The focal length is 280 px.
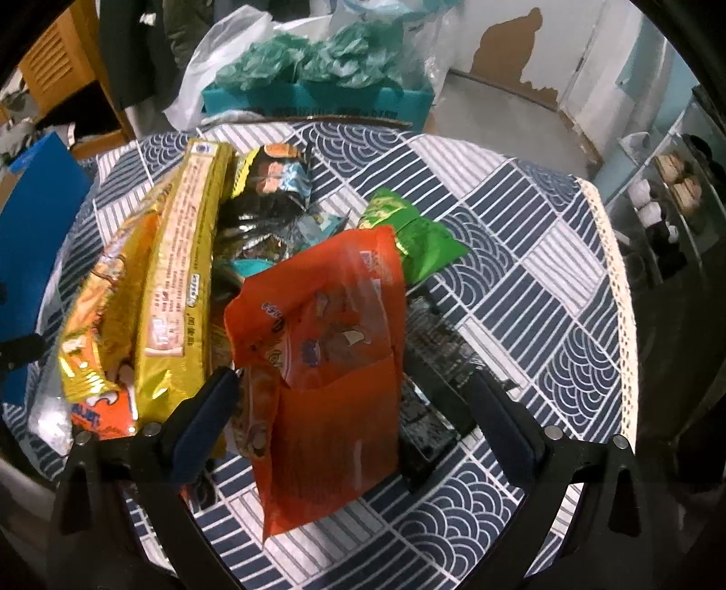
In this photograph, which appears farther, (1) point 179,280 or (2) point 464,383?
(2) point 464,383

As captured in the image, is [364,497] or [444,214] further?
[444,214]

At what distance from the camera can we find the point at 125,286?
0.099 meters

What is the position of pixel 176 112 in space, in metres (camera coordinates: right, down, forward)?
(-0.298, -0.309, 0.332)

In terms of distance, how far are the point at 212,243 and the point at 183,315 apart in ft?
0.144

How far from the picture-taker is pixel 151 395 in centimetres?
8.4

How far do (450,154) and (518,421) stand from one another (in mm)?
237

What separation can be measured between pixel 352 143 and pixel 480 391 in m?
0.223

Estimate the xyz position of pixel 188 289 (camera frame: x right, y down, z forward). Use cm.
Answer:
(-7.2, -0.2, 10.9)

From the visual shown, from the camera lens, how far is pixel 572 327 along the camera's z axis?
0.589 feet

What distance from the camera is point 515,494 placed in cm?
13.5

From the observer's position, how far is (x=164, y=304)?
100 millimetres

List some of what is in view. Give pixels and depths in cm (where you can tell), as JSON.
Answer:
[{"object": "yellow packets", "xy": [182, 272], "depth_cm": 11.1}, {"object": "red-orange bag", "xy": [331, 363]}, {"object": "green packet", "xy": [418, 236], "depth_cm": 16.4}, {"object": "dark flat packet", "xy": [431, 385], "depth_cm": 14.7}, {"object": "white plastic bag", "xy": [209, 59]}]

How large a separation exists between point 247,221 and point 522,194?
235mm

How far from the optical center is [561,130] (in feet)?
3.094

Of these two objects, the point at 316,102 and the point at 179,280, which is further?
the point at 316,102

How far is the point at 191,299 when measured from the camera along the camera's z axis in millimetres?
108

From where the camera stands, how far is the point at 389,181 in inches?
8.74
